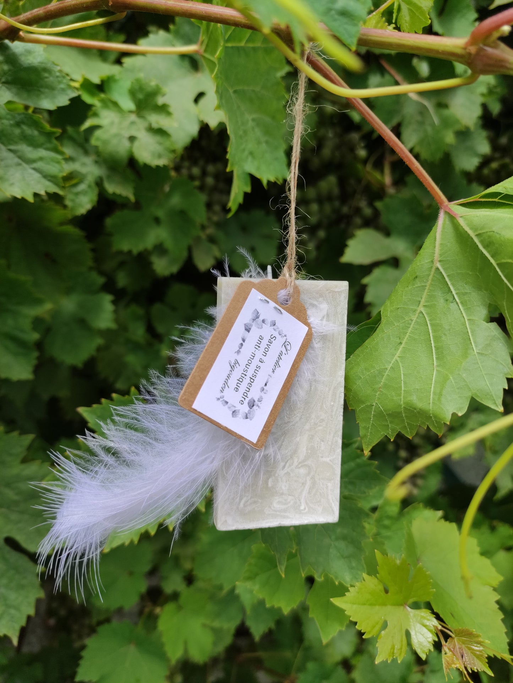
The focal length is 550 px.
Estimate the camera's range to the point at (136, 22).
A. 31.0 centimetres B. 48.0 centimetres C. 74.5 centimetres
A
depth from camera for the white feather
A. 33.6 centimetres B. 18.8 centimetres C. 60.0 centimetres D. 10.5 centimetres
B
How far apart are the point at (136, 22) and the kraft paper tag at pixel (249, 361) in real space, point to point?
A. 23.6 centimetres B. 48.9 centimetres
A
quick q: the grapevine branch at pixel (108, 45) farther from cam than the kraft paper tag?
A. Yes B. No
A
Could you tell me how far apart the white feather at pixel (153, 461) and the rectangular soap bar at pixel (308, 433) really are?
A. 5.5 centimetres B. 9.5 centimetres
A
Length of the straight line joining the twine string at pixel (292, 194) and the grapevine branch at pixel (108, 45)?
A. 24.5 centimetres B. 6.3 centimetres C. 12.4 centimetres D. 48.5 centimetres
C
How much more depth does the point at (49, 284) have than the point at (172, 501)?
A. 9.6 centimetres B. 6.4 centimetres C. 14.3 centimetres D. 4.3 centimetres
A
